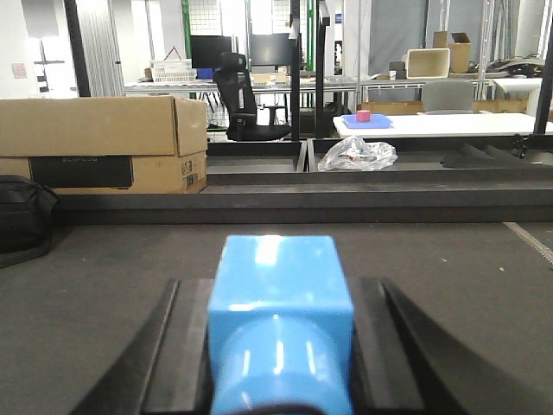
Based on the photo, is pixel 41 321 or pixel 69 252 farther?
pixel 69 252

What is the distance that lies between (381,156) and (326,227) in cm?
72.1

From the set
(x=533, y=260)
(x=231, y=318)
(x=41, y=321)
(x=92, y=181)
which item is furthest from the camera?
(x=92, y=181)

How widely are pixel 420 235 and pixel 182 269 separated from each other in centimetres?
47.2

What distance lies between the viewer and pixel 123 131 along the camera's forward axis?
3.060 ft

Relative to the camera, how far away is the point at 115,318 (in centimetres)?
65.0

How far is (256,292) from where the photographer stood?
88 millimetres

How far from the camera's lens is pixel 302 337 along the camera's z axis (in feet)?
0.261

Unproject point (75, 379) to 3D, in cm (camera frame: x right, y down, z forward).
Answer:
(-24.7, 22.9, 53.6)

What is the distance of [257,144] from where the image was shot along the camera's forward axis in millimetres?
1751

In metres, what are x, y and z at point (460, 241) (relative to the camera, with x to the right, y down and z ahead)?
(0.358, 0.091, 0.839)

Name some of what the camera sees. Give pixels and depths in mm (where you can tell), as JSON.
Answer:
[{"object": "belt", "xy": [96, 286], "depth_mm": 739}, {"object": "clear plastic bag", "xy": [356, 155]}, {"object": "light blue block", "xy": [281, 303], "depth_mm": 85}, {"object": "blue tray", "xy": [375, 123], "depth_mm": 2048}]

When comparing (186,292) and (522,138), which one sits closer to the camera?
(186,292)

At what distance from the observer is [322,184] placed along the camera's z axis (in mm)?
1150

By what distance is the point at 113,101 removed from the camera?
3.029ft

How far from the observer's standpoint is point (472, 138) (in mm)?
1731

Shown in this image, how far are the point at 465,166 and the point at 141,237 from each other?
1.108 m
